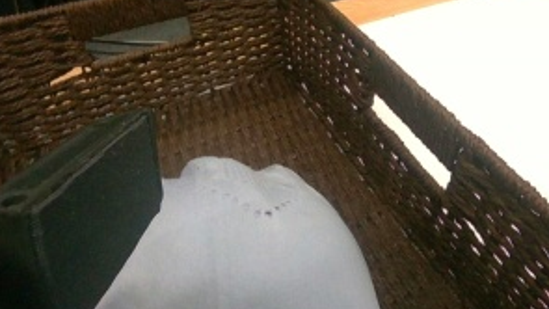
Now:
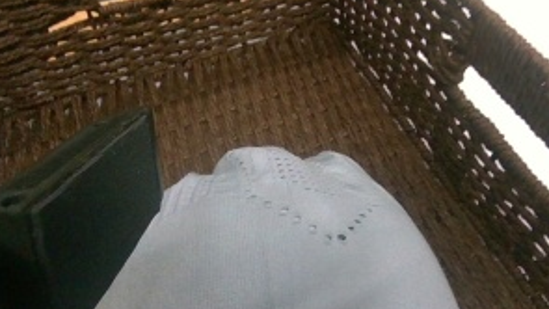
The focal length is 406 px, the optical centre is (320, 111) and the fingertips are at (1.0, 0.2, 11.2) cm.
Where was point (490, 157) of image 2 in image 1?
[397, 160]
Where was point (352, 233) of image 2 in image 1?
[277, 211]
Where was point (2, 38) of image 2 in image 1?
[13, 90]
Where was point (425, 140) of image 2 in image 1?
[359, 158]
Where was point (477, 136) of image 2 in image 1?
[386, 145]
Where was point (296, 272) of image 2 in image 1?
[231, 234]
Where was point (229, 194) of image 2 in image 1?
[187, 188]
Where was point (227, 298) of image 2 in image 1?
[180, 252]
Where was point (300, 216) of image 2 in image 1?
[237, 199]
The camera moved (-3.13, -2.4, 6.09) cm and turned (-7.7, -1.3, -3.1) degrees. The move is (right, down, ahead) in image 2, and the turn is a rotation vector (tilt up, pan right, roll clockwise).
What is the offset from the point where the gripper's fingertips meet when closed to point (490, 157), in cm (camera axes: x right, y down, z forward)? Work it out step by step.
Same point in image 1: (397, 160)
Lens distortion: small
Corrected for the turn = (397, 160) rotated by (7.7, 1.3, 3.1) degrees = (405, 110)
Shift in x = 405 - 490 = -85 px
Pixels from centre = 405 - 320 = 85 px
Depth = (focal length * move right - pixels from centre * move ahead) / shift = (406 * (-3.13) - 85 * 6.09) / (-85) = (-1270.78 - 517.65) / (-85) = -1788.43 / (-85) = 21.0 cm
Right of the camera = (x - centre x) * depth / focal length = (490 - 320) * 21.0 / 406 = 8.8 cm
Down from the camera = (y - centre y) * depth / focal length = (157 - 111) * 21.0 / 406 = 2.4 cm
Offset = (right, down, depth) - fingertips = (8.8, 2.4, 21.0) - (1.0, 0.2, 11.2) = (7.8, 2.2, 9.8) cm
Between the fingers? no
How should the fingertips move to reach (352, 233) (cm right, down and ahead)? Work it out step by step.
Same point in image 1: (277, 211)
Lens distortion: small
Corrected for the turn = (277, 211) rotated by (7.7, 1.3, 3.1) degrees = (283, 152)
Shift in y = 152 - 233 = -81 px
Pixels from centre = 152 - 111 = 41 px
Depth = (focal length * move down - pixels from centre * move ahead) / shift = (406 * (-2.4) - 41 * 6.09) / (-81) = (-974.4 - 249.69) / (-81) = -1224.09 / (-81) = 15.1 cm
Right of the camera = (x - centre x) * depth / focal length = (352 - 320) * 15.1 / 406 = 1.2 cm
Down from the camera = (y - centre y) * depth / focal length = (233 - 111) * 15.1 / 406 = 4.5 cm
Offset = (right, down, depth) - fingertips = (1.2, 4.5, 15.1) - (1.0, 0.2, 11.2) = (0.2, 4.3, 3.9) cm
Between the fingers? no
